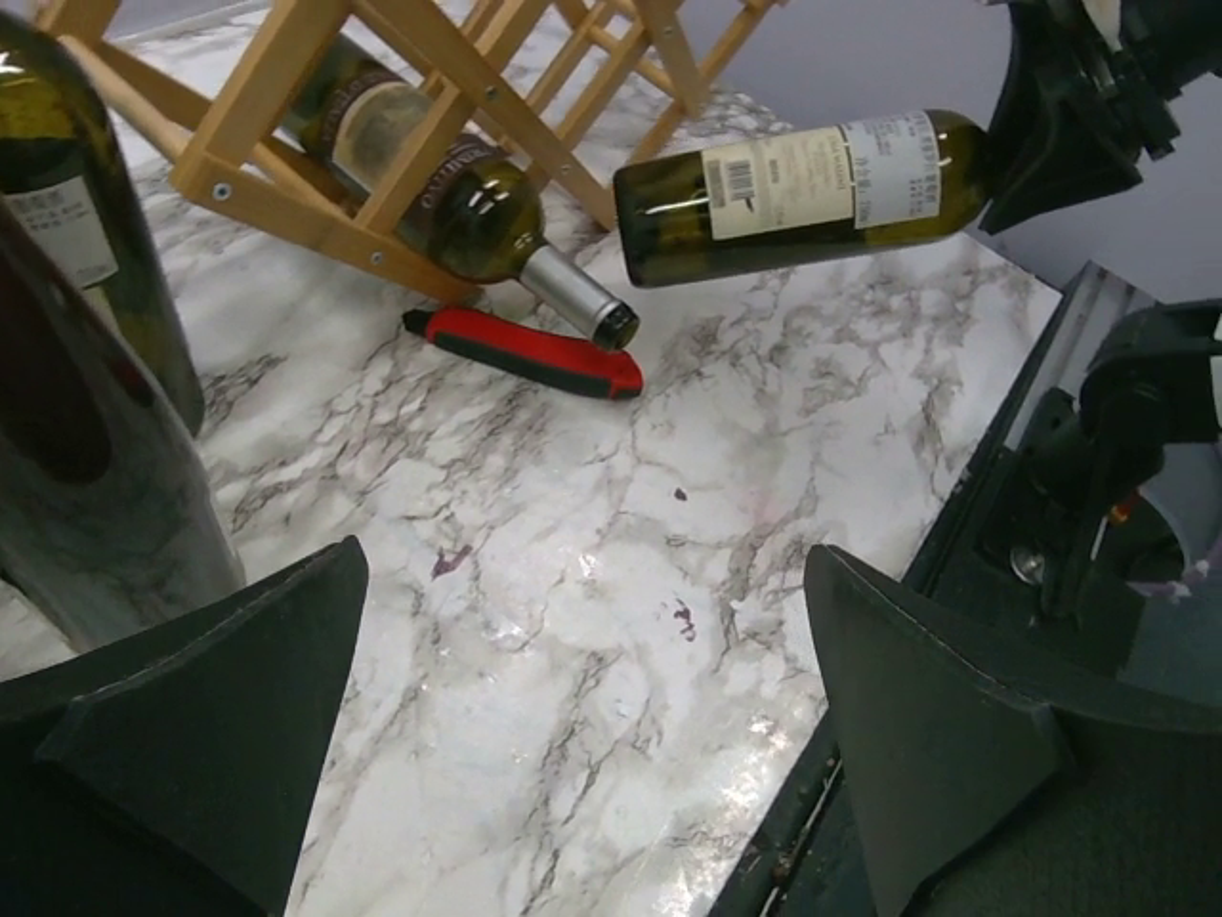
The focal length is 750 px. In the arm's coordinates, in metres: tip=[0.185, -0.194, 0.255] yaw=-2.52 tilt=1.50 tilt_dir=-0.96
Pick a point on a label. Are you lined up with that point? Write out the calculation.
Label: pixel (58, 214)
Where the gripper would land if lowered vertically: (489, 814)
Gap right in the picture ≈ -0.186 m
Gap up in the picture ≈ 0.160 m
Picture right, in the arm's axes = (cos(yaw), sin(yaw)) = (cos(-2.52), sin(-2.52)) = (-0.813, -0.582)
Picture up, in the arm's axes = (-sin(yaw), cos(yaw)) = (0.582, -0.813)
Move = gap right · picture right + gap up · picture up = -0.186 · (-0.813, -0.582) + 0.160 · (0.582, -0.813) = (0.244, -0.022) m
Target = tip + move = (0.185, -0.194) + (0.244, -0.022) = (0.429, -0.216) m
Distance to move = √(0.244² + (-0.022)²) = 0.245 m
Lined up (within 0.02 m)? 0.245 ≥ 0.02, so no
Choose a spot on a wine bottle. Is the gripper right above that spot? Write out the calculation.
Wine bottle: pixel (884, 182)
Where the gripper would land if lowered vertically: (489, 814)
Gap right in the picture ≈ 0.170 m
Gap up in the picture ≈ 0.289 m
Picture right, in the arm's axes = (cos(yaw), sin(yaw)) = (cos(-2.52), sin(-2.52)) = (-0.813, -0.582)
Picture up, in the arm's axes = (-sin(yaw), cos(yaw)) = (0.582, -0.813)
Move = gap right · picture right + gap up · picture up = 0.170 · (-0.813, -0.582) + 0.289 · (0.582, -0.813) = (0.030, -0.334) m
Target = tip + move = (0.185, -0.194) + (0.030, -0.334) = (0.215, -0.528) m
Distance to move = √(0.030² + (-0.334)²) = 0.335 m
Lined up (within 0.02 m)? 0.335 ≥ 0.02, so no
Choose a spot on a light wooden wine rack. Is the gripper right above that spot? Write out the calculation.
Light wooden wine rack: pixel (291, 199)
Where the gripper would land if lowered vertically: (489, 814)
Gap right in the picture ≈ -0.122 m
Gap up in the picture ≈ 0.220 m
Picture right, in the arm's axes = (cos(yaw), sin(yaw)) = (cos(-2.52), sin(-2.52)) = (-0.813, -0.582)
Picture up, in the arm's axes = (-sin(yaw), cos(yaw)) = (0.582, -0.813)
Move = gap right · picture right + gap up · picture up = -0.122 · (-0.813, -0.582) + 0.220 · (0.582, -0.813) = (0.227, -0.108) m
Target = tip + move = (0.185, -0.194) + (0.227, -0.108) = (0.412, -0.302) m
Distance to move = √(0.227² + (-0.108)²) = 0.251 m
Lined up (within 0.02 m)? 0.251 ≥ 0.02, so no
